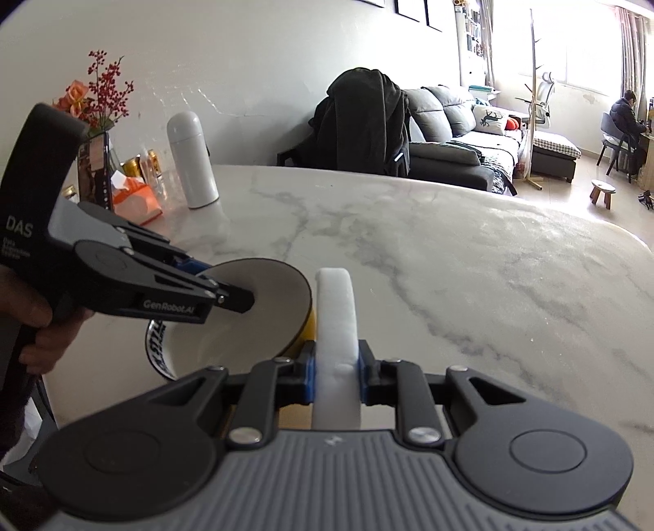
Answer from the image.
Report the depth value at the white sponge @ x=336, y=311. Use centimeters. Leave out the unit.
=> 13.3
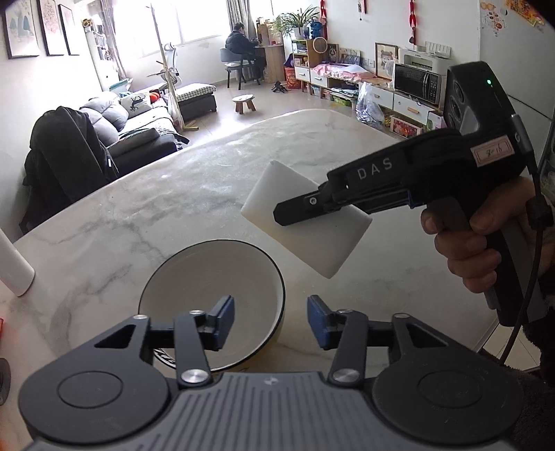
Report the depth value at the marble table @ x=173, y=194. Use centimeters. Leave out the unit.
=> 40.2
